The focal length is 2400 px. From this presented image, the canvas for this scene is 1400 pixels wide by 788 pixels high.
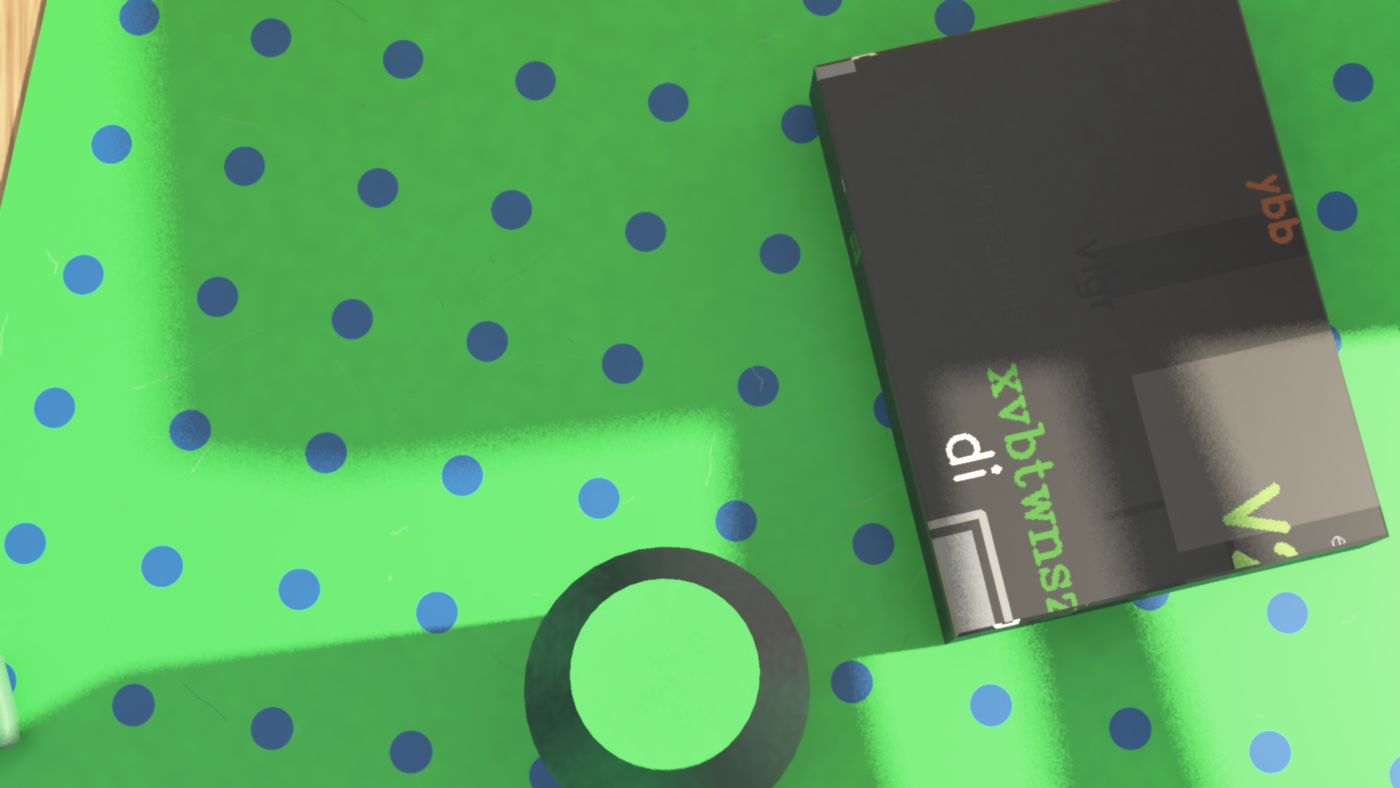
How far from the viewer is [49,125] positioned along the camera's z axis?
1.830 feet

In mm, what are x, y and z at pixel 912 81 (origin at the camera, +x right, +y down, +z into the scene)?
(47, -70, 535)

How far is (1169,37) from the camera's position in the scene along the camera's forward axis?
538mm

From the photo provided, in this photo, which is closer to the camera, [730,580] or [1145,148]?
[730,580]

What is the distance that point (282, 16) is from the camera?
22.16 inches

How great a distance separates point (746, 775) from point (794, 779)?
4.83 inches

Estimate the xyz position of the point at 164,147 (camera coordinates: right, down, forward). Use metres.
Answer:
(-0.125, -0.057, 0.557)

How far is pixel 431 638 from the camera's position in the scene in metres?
0.538

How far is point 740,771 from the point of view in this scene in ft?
1.344

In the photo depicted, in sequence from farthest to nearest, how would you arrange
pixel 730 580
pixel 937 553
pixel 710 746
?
1. pixel 937 553
2. pixel 730 580
3. pixel 710 746

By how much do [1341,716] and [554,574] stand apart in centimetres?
17.9

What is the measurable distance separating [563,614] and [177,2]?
21.7 cm

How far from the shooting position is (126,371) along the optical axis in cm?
54.8

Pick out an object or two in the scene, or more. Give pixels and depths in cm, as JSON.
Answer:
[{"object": "box", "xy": [1092, 311], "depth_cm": 52.7}]

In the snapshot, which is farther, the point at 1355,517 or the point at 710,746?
the point at 1355,517

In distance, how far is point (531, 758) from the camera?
53.3cm

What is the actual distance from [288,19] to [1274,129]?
8.99 inches

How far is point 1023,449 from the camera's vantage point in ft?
1.710
